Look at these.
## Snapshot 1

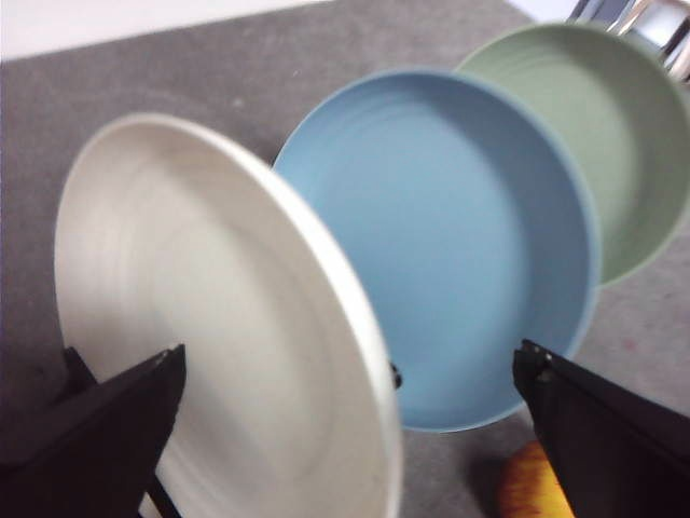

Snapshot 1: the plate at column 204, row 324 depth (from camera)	22 cm
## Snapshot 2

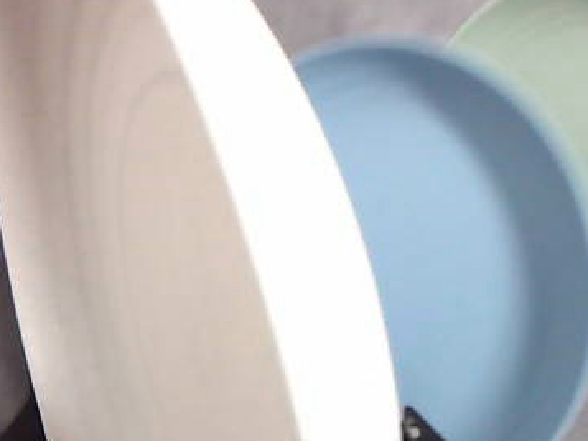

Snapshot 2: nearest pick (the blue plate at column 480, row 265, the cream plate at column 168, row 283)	The cream plate
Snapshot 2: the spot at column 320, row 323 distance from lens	9 cm
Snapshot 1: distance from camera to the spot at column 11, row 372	29 cm
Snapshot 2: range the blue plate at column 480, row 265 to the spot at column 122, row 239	14 cm
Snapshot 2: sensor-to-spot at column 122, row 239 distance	21 cm
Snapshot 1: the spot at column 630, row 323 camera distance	43 cm
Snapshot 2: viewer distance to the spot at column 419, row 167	30 cm
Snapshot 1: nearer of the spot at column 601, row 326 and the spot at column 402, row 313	The spot at column 402, row 313
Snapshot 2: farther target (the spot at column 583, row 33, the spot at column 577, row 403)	The spot at column 583, row 33
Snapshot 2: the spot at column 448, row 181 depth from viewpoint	29 cm
